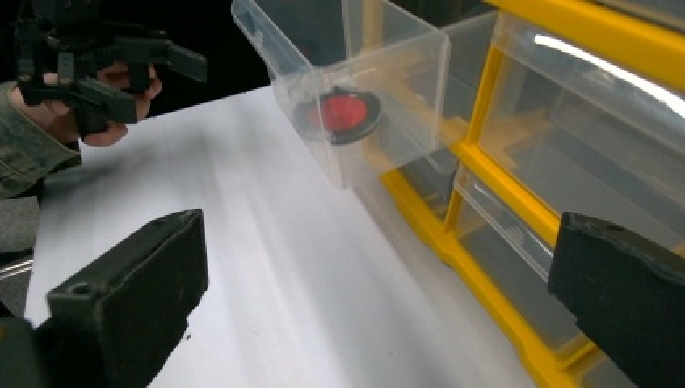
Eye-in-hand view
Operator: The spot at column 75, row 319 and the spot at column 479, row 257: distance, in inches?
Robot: Measured in 3D, the distance from the spot at column 75, row 319 to the spot at column 479, row 257 is 10.5 in.
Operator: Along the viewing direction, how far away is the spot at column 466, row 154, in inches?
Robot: From the lens, the spot at column 466, row 154 is about 9.0 in away.
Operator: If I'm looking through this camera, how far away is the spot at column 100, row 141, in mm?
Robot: In this image, the depth of the spot at column 100, row 141 is roughly 352 mm.
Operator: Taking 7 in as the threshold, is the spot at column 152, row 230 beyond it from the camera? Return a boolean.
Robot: false
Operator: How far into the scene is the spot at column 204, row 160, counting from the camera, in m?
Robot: The spot at column 204, row 160 is at a depth of 0.418 m.
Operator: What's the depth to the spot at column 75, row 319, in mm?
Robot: The estimated depth of the spot at column 75, row 319 from the camera is 53 mm.
